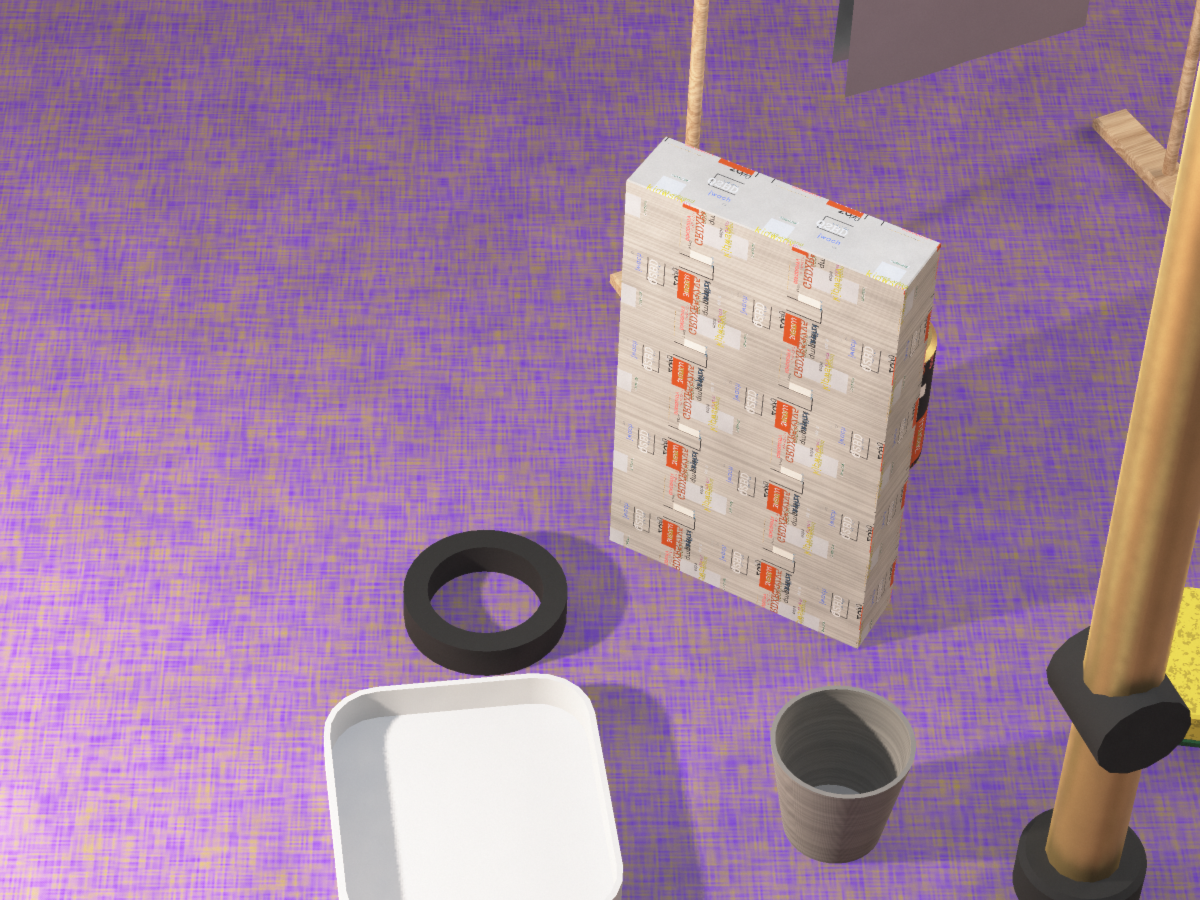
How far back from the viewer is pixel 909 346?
190.3cm

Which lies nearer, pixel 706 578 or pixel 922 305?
pixel 922 305

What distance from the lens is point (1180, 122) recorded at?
2368 mm

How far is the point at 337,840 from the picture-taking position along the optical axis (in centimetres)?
191.5

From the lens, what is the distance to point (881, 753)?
1.95 m

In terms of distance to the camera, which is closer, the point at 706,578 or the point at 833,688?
the point at 833,688

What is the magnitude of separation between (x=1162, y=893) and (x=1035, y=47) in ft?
2.75

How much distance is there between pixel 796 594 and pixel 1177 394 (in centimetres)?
50.3

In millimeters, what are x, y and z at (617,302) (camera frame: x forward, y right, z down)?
(2304, 13, -108)

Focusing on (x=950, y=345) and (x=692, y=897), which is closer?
(x=692, y=897)

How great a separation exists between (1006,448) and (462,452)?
1.248 ft

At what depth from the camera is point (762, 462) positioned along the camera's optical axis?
200.6 centimetres

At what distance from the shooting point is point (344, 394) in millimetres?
2228

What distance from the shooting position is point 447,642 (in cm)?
203.5

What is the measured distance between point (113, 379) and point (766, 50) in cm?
61.8

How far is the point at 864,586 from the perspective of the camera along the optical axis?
2.03 meters

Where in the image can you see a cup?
(839,761)

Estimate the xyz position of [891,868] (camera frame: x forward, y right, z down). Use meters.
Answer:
(1.948, 0.180, 0.258)
